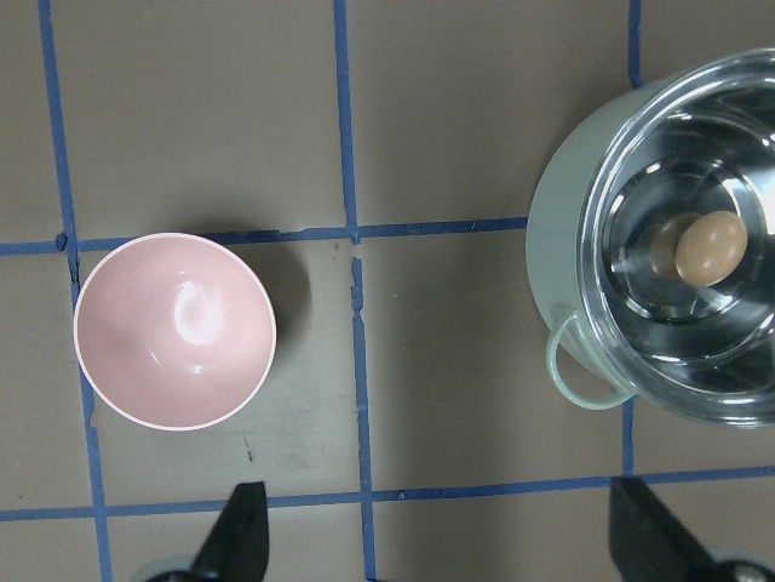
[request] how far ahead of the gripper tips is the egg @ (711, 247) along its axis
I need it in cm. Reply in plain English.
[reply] The gripper's remaining advance to be level with the egg @ (711, 247) is 25.8cm.
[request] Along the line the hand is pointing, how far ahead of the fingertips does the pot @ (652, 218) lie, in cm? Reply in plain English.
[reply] Ignoring sideways offset, the pot @ (652, 218) is ahead of the fingertips along the gripper's pointing direction by 29.8cm.
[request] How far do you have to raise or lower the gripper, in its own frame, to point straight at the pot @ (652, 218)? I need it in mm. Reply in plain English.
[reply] For the arm to point straight at the pot @ (652, 218), its up/down shift in the gripper's frame is 86mm up.
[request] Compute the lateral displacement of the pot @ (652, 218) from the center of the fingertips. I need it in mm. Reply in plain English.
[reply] The lateral offset of the pot @ (652, 218) from the gripper fingertips is 197mm right.
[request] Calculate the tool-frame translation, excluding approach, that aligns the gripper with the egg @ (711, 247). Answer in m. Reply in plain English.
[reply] Aligning the claw with the egg @ (711, 247) in the gripper's frame takes 0.223m right and 0.064m up.
